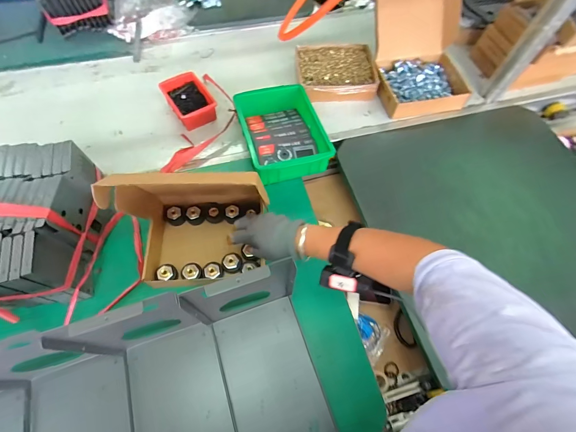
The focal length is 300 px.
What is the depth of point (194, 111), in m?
0.74
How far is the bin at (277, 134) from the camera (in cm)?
70.9
